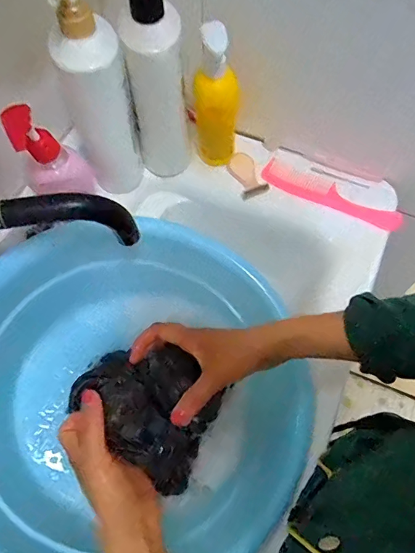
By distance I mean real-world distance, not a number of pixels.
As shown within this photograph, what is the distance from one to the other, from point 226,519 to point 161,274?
11.60 inches

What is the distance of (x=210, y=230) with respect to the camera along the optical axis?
2.147 feet

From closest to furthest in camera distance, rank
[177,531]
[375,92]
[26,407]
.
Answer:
[177,531]
[26,407]
[375,92]

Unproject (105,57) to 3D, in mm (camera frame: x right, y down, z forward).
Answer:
(-108, -231, 451)

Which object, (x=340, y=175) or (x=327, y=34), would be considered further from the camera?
(x=340, y=175)

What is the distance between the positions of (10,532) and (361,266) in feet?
1.740

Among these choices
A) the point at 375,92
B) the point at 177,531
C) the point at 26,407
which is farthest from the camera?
the point at 375,92

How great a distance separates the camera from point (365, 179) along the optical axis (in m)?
0.611

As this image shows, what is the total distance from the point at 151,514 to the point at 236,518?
0.493ft

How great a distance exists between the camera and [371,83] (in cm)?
55.8

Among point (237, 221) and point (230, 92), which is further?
point (237, 221)

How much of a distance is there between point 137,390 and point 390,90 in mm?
503

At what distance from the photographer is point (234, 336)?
38.4 centimetres

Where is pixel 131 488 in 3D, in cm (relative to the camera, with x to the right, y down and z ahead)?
(-6.3, 17.8, 34.2)

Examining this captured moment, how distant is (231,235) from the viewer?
0.654 m

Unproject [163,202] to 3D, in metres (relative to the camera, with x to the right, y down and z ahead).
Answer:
(-0.067, -0.112, 0.638)

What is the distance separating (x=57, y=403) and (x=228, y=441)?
0.218 metres

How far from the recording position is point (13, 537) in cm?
37.2

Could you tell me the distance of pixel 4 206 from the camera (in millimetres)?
336

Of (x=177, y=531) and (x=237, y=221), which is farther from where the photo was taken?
(x=237, y=221)

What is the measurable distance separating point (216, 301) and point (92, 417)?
0.232 m

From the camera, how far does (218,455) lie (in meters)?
0.509

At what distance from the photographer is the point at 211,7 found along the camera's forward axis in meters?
0.550
